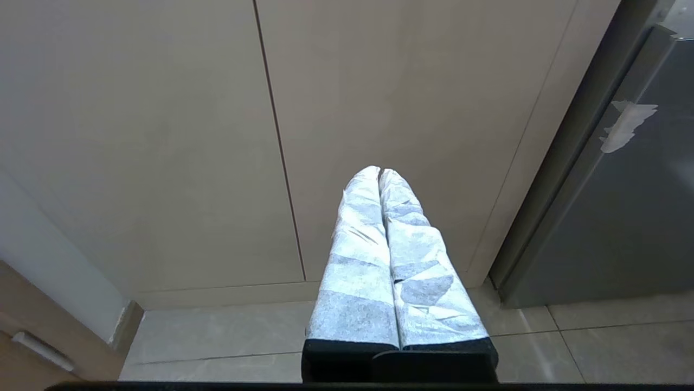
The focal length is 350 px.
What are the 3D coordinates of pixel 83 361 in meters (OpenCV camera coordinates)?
(-0.636, 0.399, 0.861)

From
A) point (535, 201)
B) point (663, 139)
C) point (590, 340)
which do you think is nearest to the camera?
point (663, 139)

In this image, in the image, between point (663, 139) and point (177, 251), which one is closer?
point (663, 139)

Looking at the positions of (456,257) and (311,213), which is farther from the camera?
(456,257)

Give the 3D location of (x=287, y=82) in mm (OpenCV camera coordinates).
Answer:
(-92, -182, 565)

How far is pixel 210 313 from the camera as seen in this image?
3.571ft

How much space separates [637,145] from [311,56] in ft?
1.892

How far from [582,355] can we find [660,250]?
350 mm

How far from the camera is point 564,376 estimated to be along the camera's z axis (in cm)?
93.5

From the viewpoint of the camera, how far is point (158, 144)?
629 mm

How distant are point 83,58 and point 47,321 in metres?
0.590

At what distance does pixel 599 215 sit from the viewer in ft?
2.472

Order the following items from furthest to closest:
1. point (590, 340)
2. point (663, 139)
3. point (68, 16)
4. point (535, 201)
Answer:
point (590, 340) > point (535, 201) > point (663, 139) > point (68, 16)

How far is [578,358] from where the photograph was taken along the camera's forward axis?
98.2 cm

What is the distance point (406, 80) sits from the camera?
1.897ft

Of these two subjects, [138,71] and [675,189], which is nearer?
[138,71]

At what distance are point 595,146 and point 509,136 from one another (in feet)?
0.474

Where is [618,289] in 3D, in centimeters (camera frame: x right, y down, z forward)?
(81.0, 27.3, 104.7)

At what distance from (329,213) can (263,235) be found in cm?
17.3

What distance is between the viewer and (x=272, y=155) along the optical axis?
2.199ft

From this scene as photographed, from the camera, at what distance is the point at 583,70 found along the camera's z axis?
1.949ft

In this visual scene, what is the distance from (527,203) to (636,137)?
0.936 feet

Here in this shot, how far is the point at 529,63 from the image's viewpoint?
1.882 feet
